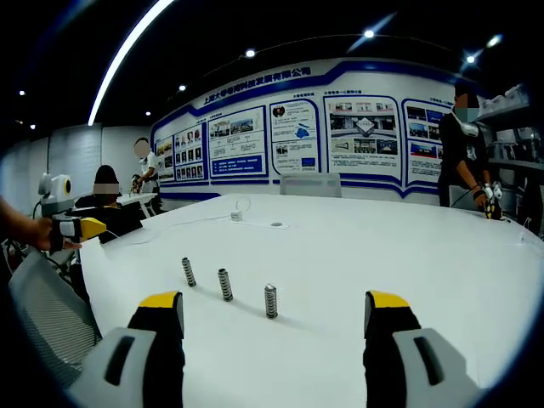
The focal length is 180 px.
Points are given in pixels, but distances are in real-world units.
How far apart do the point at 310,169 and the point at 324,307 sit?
2.157m

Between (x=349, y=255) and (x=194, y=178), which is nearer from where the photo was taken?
(x=349, y=255)

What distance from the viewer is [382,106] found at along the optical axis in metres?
1.609

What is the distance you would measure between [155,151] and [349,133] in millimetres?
4512

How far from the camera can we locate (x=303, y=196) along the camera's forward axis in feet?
3.795

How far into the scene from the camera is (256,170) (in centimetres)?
259.6

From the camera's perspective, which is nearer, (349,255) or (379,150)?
(349,255)

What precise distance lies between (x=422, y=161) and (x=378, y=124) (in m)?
0.703

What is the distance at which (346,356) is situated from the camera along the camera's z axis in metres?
0.145

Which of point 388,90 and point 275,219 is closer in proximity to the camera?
point 275,219

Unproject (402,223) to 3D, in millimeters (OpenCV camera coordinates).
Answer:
(485, 48, 556)

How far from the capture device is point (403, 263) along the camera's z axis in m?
0.315

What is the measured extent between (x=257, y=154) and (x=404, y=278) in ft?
8.207

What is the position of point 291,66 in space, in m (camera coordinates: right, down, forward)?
(0.226, -2.055, 1.939)

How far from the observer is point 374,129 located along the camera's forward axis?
1749mm

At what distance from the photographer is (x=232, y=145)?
2.666 m

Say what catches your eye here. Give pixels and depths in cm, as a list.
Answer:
- springs [223, 284]: 25.3 cm

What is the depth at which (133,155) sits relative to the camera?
344.2 cm
